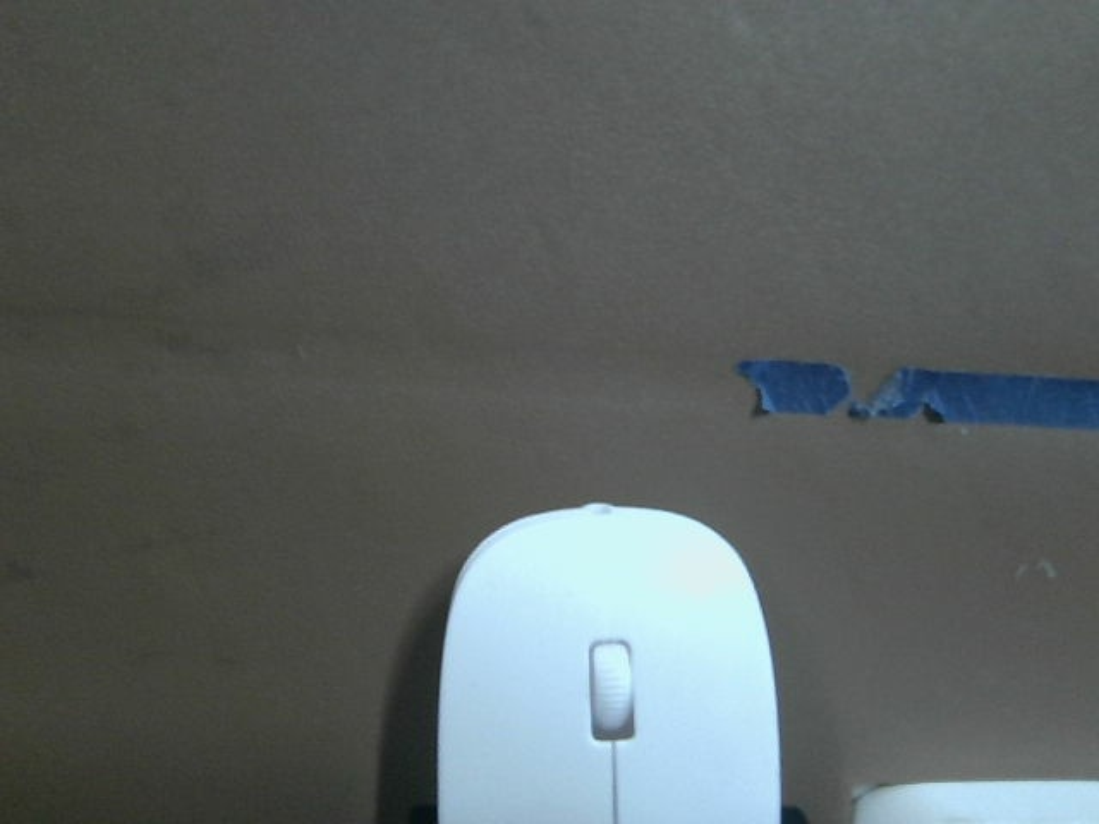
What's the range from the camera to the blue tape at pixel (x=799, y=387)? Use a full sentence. In camera coordinates, the blue tape at pixel (x=799, y=387) has a depth of 15 centimeters.
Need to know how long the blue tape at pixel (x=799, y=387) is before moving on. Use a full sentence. Along its longest axis, the blue tape at pixel (x=799, y=387) measures 2 centimeters.
